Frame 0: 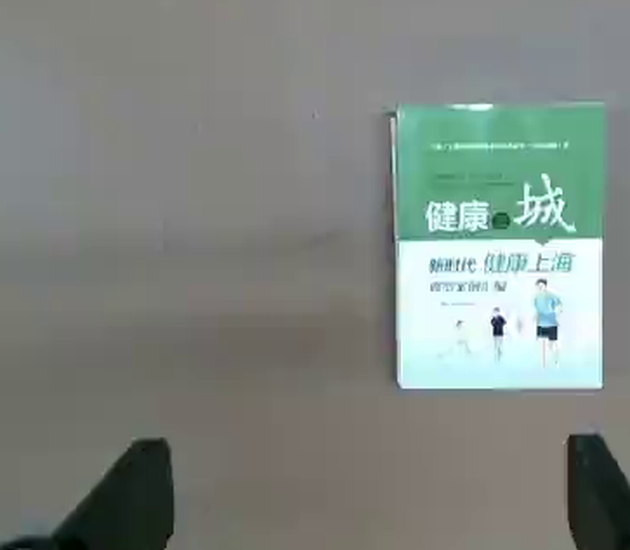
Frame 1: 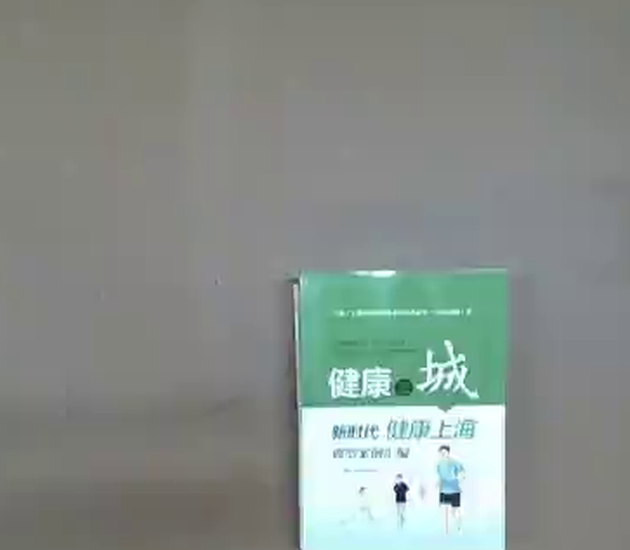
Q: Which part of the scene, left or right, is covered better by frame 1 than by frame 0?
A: right
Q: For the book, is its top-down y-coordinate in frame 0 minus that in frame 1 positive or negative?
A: negative
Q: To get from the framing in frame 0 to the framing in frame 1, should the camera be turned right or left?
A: right
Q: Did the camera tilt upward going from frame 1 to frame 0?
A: no
